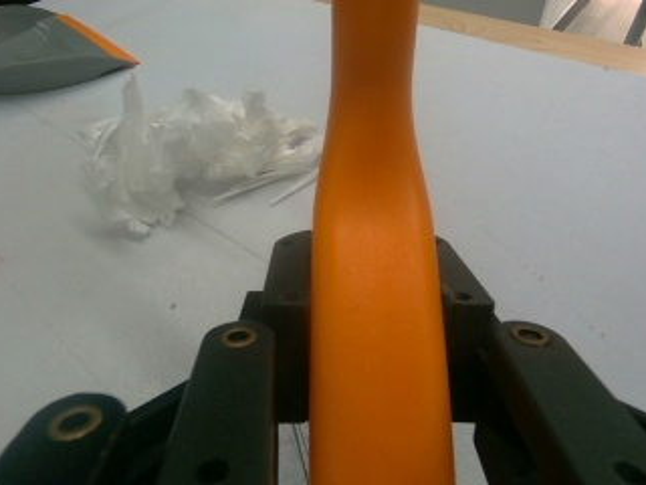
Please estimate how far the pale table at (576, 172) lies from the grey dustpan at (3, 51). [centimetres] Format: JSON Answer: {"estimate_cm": 50.4}
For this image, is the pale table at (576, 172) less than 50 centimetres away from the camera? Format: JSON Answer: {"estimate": true}
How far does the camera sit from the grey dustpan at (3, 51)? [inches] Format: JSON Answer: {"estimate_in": 16.3}
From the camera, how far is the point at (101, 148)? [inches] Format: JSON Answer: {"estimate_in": 8.5}
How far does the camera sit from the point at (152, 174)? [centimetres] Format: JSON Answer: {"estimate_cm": 22.7}
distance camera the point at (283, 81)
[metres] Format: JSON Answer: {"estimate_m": 0.360}
